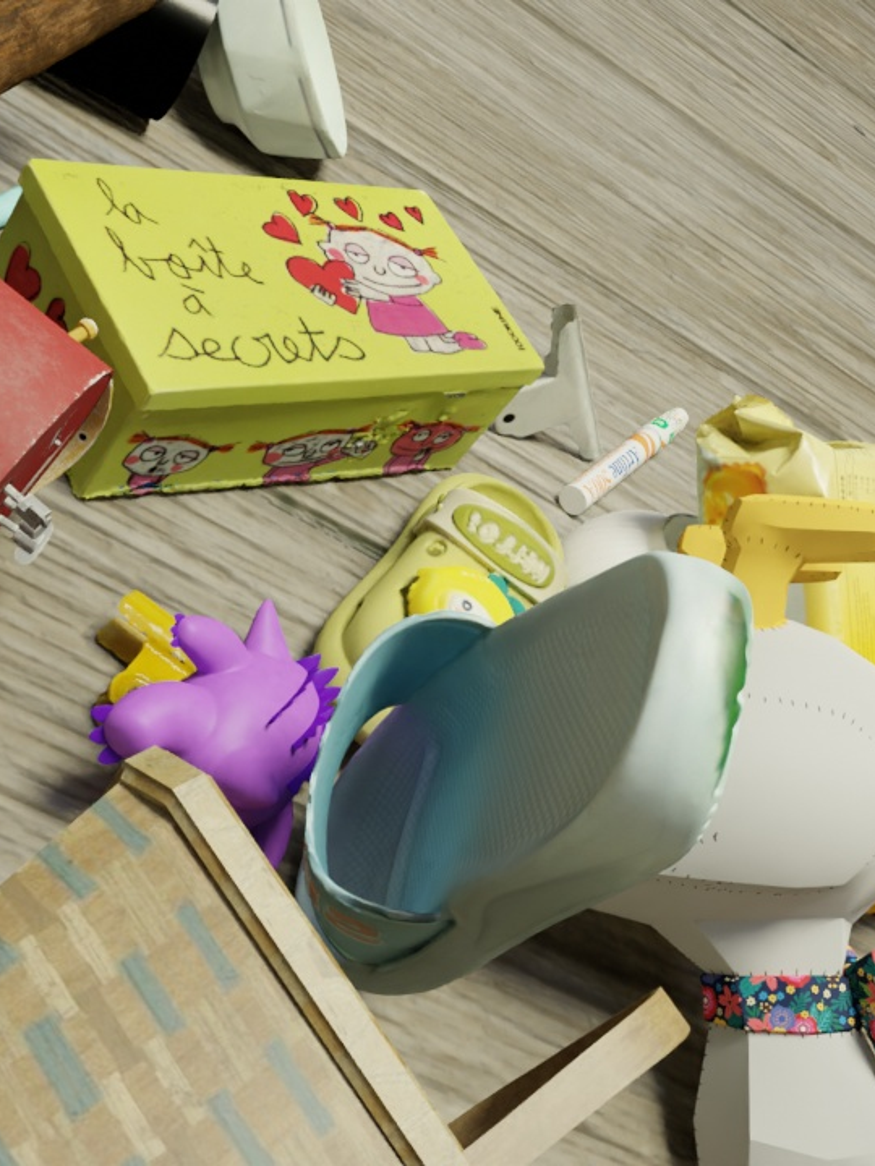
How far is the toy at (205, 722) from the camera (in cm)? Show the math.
Opposite edges: (90, 711), (291, 831)
Real size ~ 8.0 cm
Size in pixels = sqrt((291 - 90)**2 + (831 - 711)**2) = 234 px
Focal length ~ 1490 px
Distance = focal length * real size / size in pixels = 1490 * 8.0 / 234 = 50.9 cm
